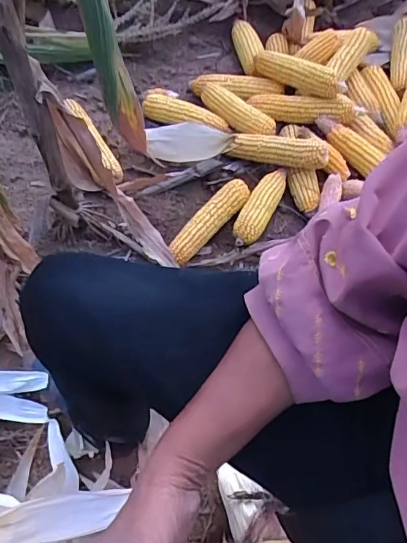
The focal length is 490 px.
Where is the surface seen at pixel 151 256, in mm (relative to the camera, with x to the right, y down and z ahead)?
(-96, -28, 905)

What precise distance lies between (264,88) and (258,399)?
864 millimetres

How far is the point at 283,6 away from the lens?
1.19 m

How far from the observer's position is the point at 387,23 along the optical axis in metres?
1.18

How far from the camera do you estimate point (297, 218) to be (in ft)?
3.20

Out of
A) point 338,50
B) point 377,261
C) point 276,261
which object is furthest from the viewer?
point 338,50

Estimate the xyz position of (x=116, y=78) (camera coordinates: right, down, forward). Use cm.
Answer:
(-7.7, -17.0, 43.6)

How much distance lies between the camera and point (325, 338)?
34.5cm

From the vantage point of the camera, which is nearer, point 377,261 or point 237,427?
point 377,261

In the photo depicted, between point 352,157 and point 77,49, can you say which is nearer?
point 352,157

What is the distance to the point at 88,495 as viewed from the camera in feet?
2.15

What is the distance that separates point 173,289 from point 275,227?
562 mm

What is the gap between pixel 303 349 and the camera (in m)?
0.35

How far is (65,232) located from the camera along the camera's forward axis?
0.92 meters

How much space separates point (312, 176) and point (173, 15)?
550mm

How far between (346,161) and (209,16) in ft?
1.65

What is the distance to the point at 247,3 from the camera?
1208 mm

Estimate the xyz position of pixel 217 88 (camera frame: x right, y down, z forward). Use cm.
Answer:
(2.9, -38.9, 105.7)

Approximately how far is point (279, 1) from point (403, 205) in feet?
3.46

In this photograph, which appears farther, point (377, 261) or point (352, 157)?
point (352, 157)

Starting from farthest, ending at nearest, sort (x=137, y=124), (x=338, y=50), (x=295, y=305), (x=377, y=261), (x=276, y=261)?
1. (x=338, y=50)
2. (x=137, y=124)
3. (x=276, y=261)
4. (x=295, y=305)
5. (x=377, y=261)

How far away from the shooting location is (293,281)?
352mm
